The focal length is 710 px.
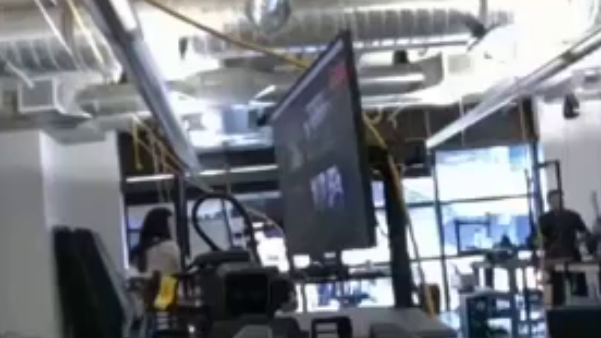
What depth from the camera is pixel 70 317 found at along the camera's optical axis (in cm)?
519.4

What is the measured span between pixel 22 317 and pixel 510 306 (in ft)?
11.772

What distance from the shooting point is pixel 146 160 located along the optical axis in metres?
5.493

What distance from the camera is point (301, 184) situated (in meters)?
1.575

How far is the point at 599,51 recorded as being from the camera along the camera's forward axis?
5.247 m

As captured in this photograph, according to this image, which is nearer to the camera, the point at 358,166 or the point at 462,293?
the point at 358,166

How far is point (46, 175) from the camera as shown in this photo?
5.367m

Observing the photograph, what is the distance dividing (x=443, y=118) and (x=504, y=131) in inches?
18.34

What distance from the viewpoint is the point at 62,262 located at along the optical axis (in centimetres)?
531.2

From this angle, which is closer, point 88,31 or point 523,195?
point 88,31

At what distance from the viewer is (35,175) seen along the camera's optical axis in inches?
208.07

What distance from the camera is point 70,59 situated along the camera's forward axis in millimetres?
4521

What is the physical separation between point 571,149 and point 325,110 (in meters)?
4.417

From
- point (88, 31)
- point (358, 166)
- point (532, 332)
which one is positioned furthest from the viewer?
point (532, 332)

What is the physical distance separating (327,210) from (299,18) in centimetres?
326.4

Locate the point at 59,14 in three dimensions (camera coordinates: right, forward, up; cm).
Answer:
(-143.1, 417.8, 90.8)

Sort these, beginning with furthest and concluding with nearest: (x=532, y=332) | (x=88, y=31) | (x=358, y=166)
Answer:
(x=532, y=332) > (x=88, y=31) > (x=358, y=166)

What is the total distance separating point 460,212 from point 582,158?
961mm

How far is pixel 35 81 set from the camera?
5.010 meters

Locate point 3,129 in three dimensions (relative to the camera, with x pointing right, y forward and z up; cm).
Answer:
(-229.1, 532.8, 29.7)

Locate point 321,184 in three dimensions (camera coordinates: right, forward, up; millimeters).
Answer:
(38, 1425, -33)

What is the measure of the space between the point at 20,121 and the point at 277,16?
2.324m
